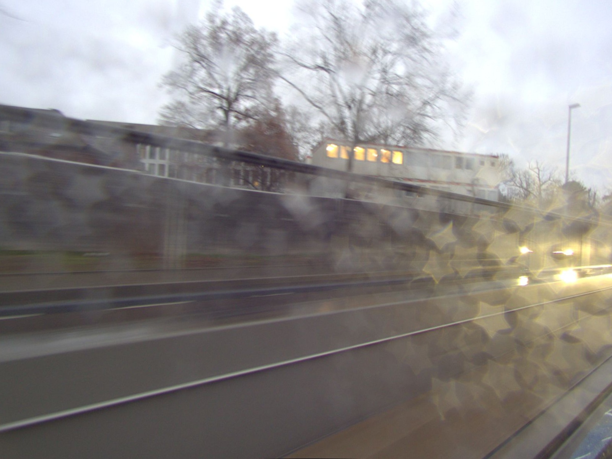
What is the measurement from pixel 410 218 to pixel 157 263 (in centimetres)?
1179

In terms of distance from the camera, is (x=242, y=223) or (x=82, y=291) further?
(x=242, y=223)

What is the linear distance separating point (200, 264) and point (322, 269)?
10.8 feet

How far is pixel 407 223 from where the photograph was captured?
17295mm

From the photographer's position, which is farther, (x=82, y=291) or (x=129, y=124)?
(x=82, y=291)

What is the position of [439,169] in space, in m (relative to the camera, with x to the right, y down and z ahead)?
(12.22, -5.30, 34.34)

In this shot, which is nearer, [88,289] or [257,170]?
[88,289]

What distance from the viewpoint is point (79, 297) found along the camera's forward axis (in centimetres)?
636

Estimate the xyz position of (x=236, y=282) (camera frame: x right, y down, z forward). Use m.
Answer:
(-1.49, 1.08, 8.20)

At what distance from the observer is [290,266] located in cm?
1109

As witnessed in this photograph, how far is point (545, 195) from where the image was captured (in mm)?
49881

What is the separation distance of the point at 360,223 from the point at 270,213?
14.1ft

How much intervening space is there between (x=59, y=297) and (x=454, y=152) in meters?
34.4

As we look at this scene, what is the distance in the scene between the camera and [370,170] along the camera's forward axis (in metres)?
33.0

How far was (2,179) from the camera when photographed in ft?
27.5

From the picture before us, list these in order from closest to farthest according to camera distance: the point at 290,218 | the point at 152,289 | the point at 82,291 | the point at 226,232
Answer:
1. the point at 82,291
2. the point at 152,289
3. the point at 226,232
4. the point at 290,218

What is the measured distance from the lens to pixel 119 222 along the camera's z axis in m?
9.74

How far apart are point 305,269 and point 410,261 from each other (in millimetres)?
5677

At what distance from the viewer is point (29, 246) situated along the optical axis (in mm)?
8656

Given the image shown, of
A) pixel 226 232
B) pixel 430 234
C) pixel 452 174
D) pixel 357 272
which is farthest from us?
pixel 452 174

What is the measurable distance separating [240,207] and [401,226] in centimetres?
822

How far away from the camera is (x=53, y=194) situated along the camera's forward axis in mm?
8947

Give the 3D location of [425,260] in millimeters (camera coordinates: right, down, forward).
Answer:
(4931, 1228, 15471)
